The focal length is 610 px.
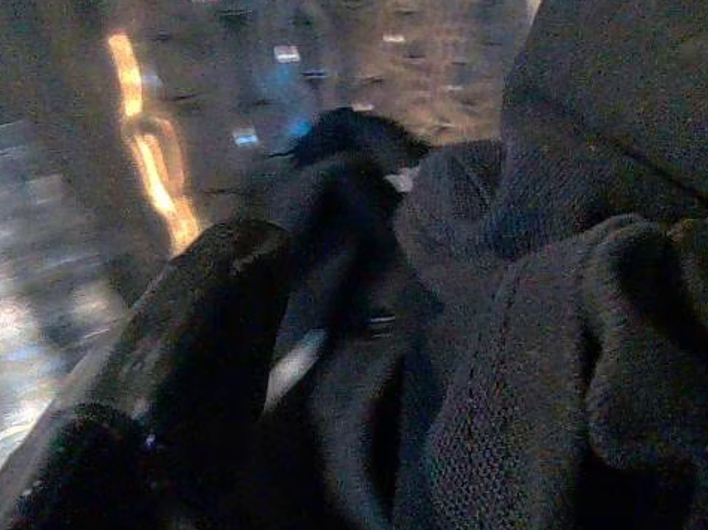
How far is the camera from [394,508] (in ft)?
0.246

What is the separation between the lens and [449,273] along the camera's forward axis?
0.097m

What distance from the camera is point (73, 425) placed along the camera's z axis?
0.061m

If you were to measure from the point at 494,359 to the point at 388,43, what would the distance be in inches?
11.03

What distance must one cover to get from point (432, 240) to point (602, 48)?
0.138ft

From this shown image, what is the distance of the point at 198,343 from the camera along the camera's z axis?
0.068 metres

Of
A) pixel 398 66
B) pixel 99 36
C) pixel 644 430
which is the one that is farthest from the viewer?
pixel 398 66

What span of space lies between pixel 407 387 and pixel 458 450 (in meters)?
0.017

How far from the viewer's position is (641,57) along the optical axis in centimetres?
8.8

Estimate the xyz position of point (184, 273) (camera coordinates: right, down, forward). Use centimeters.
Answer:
(-2.1, 0.1, 7.7)

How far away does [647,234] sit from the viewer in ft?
0.237

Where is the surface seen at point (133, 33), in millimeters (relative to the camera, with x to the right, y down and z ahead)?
(-76, -80, 211)

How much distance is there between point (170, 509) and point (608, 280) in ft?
0.179

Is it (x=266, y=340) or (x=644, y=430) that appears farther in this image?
(x=266, y=340)

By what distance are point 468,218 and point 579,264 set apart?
30 mm

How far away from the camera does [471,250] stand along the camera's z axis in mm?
96

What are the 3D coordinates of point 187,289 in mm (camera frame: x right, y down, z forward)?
(-20, 3, 73)

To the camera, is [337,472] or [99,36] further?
[99,36]

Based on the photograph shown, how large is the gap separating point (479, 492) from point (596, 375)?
0.72 inches

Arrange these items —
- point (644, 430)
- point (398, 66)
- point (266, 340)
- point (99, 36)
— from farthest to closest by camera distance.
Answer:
point (398, 66) → point (99, 36) → point (266, 340) → point (644, 430)

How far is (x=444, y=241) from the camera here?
10.1cm

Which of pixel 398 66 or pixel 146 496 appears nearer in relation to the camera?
pixel 146 496

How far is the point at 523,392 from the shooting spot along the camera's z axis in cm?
6.6
